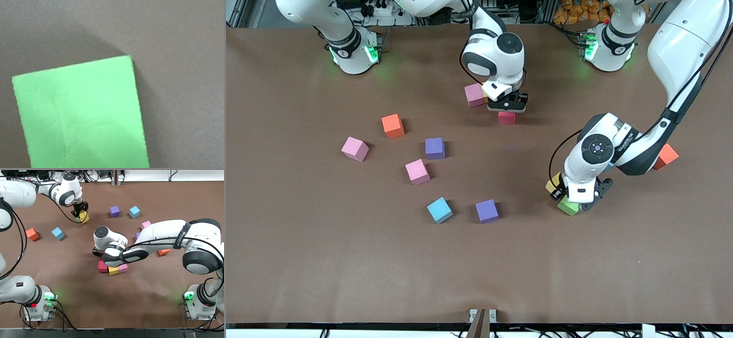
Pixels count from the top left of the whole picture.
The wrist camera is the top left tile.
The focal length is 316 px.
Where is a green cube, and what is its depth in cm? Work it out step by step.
Position in the image: (83, 121)
Edge pixels: (24, 133), (140, 114)
Apparent size = sqrt((140 - 24)^2 + (133 - 114)^2) = 118 px
True size: about 5.9 cm
Depth = focal length * true size / apparent size = 316 * 5.9 / 118 = 15.8 cm
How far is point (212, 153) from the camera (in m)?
0.217
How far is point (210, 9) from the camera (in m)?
0.203
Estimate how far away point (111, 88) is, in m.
0.152
